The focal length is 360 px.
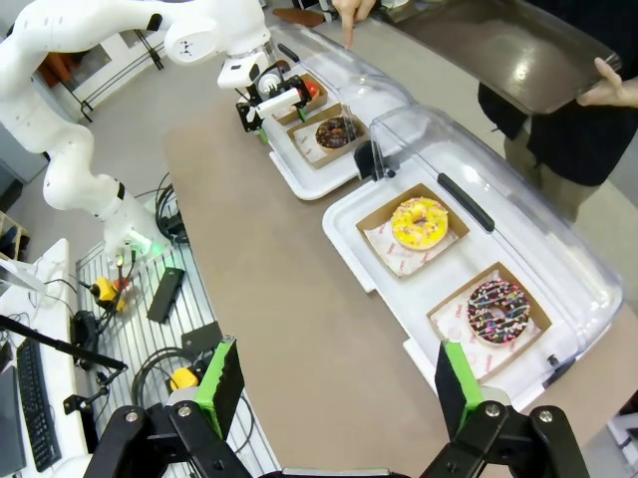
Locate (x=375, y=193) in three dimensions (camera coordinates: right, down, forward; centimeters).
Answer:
(9.9, -9.4, 63.9)

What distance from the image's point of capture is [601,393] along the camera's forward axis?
1.259ft

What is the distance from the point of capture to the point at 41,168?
3.213 m

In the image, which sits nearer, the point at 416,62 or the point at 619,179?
the point at 619,179

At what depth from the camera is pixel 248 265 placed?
673mm

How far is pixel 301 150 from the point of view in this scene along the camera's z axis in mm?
766

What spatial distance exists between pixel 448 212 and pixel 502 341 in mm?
227

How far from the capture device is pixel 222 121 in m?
0.934

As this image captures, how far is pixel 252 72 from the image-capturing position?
56.9 centimetres

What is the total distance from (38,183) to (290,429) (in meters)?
4.153

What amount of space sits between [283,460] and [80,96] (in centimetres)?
426.9

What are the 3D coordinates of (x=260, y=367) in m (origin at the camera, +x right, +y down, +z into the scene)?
(-0.097, 0.200, 0.568)

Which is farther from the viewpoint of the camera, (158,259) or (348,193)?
(158,259)

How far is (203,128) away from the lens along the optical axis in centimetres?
94.3

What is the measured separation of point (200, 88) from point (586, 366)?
10.106 feet

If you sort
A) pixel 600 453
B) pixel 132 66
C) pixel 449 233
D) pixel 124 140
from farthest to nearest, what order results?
pixel 132 66 > pixel 124 140 > pixel 600 453 > pixel 449 233

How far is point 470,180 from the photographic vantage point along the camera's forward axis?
0.424m

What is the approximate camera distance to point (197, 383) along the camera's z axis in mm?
709

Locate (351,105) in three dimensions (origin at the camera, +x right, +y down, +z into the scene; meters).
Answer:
(0.052, -0.232, 0.563)

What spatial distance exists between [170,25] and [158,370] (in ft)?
2.429

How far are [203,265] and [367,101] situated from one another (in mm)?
442

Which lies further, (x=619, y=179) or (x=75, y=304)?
(x=619, y=179)

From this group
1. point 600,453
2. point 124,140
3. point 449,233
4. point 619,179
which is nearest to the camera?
point 449,233
